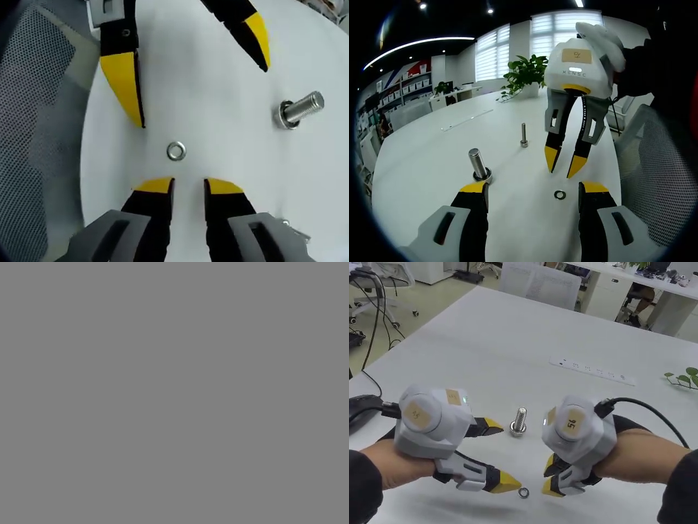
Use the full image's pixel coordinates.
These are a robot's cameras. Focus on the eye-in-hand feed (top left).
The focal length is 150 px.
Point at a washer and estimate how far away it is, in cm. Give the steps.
Position in the image: (176, 149)
Edge pixels: (176, 141), (176, 161)
Apparent size = 161 - 141 = 20 px
Real size ≈ 1.9 cm
Distance from the camera = focal length × real size / apparent size = 150 × 1.9 / 20 = 14.2 cm
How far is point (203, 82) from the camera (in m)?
0.17
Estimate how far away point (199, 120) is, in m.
0.15
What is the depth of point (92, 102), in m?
0.16
